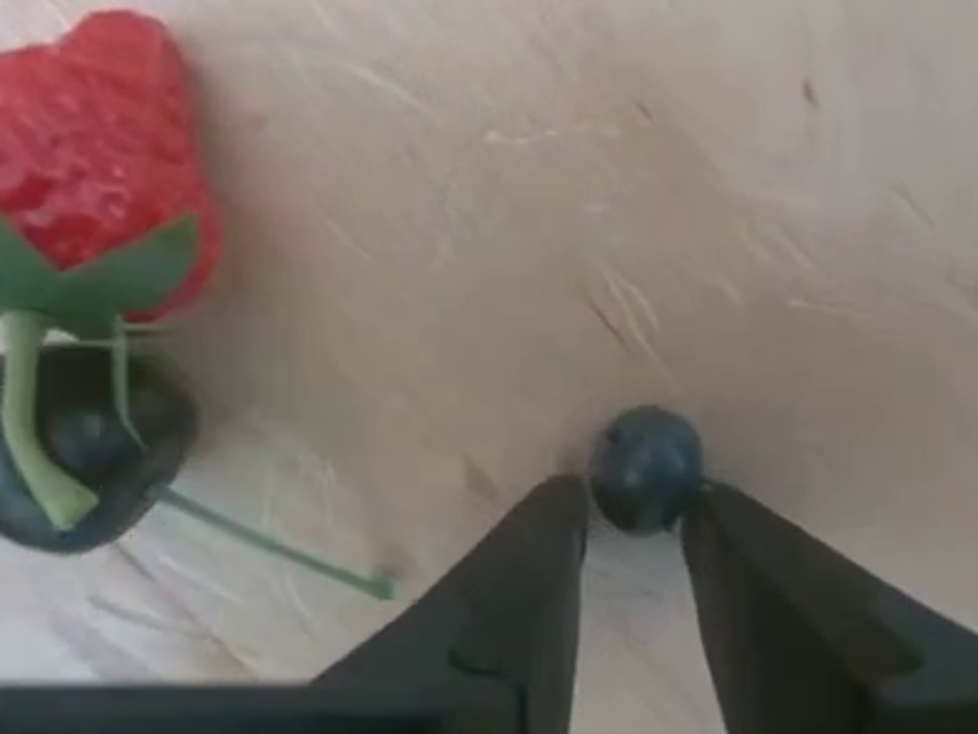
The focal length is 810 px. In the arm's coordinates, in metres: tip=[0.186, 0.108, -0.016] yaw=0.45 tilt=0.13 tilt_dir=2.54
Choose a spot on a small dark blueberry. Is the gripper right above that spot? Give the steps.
Small dark blueberry: at (645, 469)
Going straight down, the gripper lands at: (653, 510)
Error right in the picture: about -0.001 m
Error up in the picture: about 0.008 m
Picture right, in the arm's axes = (cos(yaw), sin(yaw)) = (cos(0.45), sin(0.45)) = (0.900, 0.435)
Picture up, in the arm's axes = (-sin(yaw), cos(yaw)) = (-0.435, 0.900)
Move = error right * picture right + error up * picture up = -0.001 * (0.900, 0.435) + 0.008 * (-0.435, 0.900) = (-0.004, 0.007) m
Goal = tip + move = (0.186, 0.108) + (-0.004, 0.007) = (0.182, 0.115) m
Distance to move = sqrt((-0.004)^2 + 0.007^2) = 0.008 m
Lined up (within 0.02 m)? 0.008 < 0.02, so yes
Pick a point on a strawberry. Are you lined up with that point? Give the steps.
Strawberry: at (43, 138)
Going straight down, the gripper lands at: (653, 510)
Error right in the picture: about -0.060 m
Error up in the picture: about 0.048 m
Picture right, in the arm's axes = (cos(yaw), sin(yaw)) = (cos(0.45), sin(0.45)) = (0.900, 0.435)
Picture up, in the arm's axes = (-sin(yaw), cos(yaw)) = (-0.435, 0.900)
Move = error right * picture right + error up * picture up = -0.060 * (0.900, 0.435) + 0.048 * (-0.435, 0.900) = (-0.075, 0.017) m
Goal = tip + move = (0.186, 0.108) + (-0.075, 0.017) = (0.111, 0.125) m
Distance to move = sqrt((-0.075)^2 + 0.017^2) = 0.077 m
Lined up (within 0.02 m)? 0.077 >= 0.02, so no
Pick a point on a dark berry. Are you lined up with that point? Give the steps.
Dark berry: at (68, 441)
Going straight down, the gripper lands at: (653, 510)
Error right in the picture: about -0.062 m
Error up in the picture: about 0.017 m
Picture right, in the arm's axes = (cos(yaw), sin(yaw)) = (cos(0.45), sin(0.45)) = (0.900, 0.435)
Picture up, in the arm's axes = (-sin(yaw), cos(yaw)) = (-0.435, 0.900)
Move = error right * picture right + error up * picture up = -0.062 * (0.900, 0.435) + 0.017 * (-0.435, 0.900) = (-0.063, -0.012) m
Goal = tip + move = (0.186, 0.108) + (-0.063, -0.012) = (0.123, 0.096) m
Distance to move = sqrt((-0.063)^2 + (-0.012)^2) = 0.064 m
Lined up (within 0.02 m)? 0.064 >= 0.02, so no
